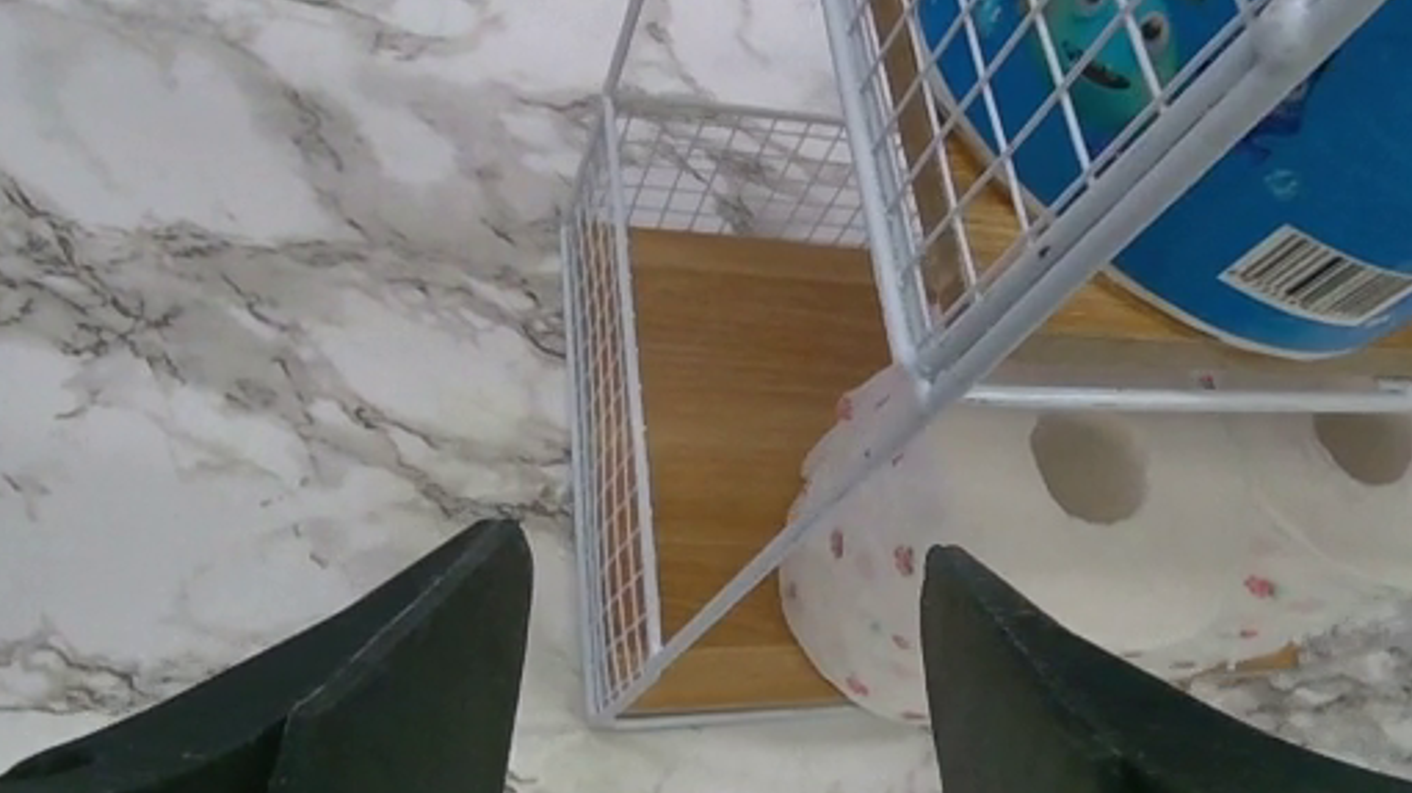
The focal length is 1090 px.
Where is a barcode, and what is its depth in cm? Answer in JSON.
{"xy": [1291, 272], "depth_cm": 15.9}
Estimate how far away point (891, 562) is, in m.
0.325
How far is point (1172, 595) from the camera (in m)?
0.299
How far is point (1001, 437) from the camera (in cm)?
30.4
